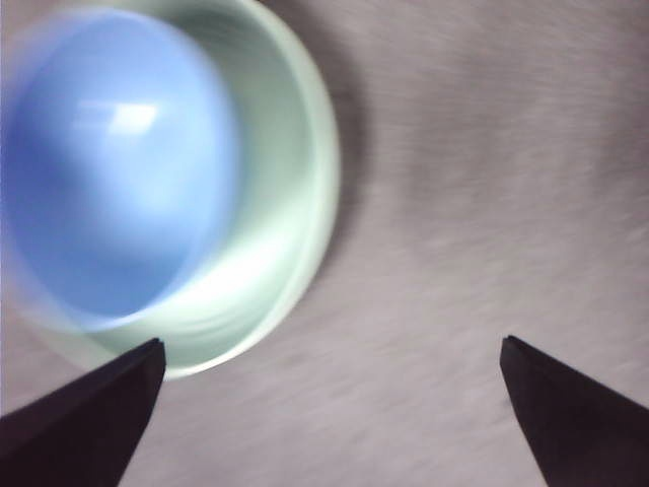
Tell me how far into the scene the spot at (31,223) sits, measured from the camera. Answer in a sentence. The camera is 228 millimetres from the spot at (31,223).
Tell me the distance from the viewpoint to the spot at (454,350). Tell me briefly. Looks like 218 millimetres.
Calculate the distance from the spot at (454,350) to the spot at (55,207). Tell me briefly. Somewhere around 214 millimetres.
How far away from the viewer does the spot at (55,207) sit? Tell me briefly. Approximately 237 millimetres.
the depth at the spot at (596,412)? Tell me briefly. Maybe 84 millimetres.
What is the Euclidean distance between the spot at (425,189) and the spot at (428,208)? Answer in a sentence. I get 9 millimetres.
